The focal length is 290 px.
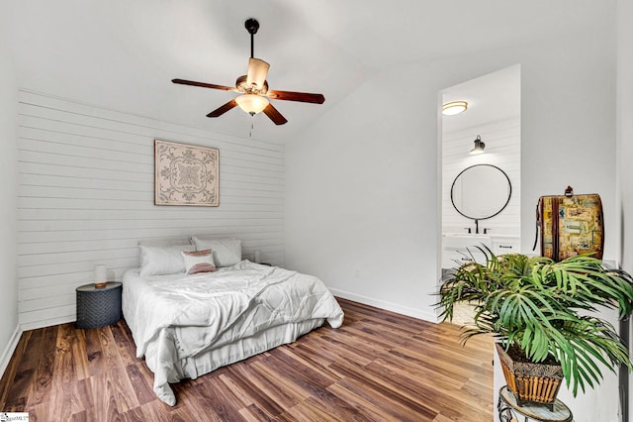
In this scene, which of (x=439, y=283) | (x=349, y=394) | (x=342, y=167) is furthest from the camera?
(x=342, y=167)

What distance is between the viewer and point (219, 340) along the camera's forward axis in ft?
7.77

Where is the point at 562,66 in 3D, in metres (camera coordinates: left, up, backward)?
(-2.08, 1.22, -2.46)

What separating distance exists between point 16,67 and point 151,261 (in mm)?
2266

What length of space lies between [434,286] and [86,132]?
4435 millimetres

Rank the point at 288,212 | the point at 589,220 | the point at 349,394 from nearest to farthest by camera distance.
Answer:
the point at 589,220 < the point at 349,394 < the point at 288,212

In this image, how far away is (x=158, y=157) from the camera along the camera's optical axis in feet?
12.9

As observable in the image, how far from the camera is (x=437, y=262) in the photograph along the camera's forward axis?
330 centimetres

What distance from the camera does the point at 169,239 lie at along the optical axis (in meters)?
4.06

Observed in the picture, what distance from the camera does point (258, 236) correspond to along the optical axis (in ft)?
16.4

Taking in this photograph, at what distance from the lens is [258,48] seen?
2.99 m

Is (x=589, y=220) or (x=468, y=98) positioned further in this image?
(x=468, y=98)

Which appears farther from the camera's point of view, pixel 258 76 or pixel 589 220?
pixel 258 76

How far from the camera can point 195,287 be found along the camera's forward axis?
114 inches

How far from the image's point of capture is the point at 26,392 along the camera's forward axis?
2.03 m

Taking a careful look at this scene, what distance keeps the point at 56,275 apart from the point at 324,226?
10.9ft

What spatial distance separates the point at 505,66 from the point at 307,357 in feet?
10.8

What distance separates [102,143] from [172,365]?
287cm

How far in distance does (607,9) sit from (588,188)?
1.28 m

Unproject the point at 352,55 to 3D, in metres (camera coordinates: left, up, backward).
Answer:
(-0.41, 1.77, -3.33)

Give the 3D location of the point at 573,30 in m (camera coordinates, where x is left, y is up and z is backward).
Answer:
(-2.06, 1.45, -2.33)

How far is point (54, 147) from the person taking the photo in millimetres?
3227

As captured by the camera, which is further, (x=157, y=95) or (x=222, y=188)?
(x=222, y=188)
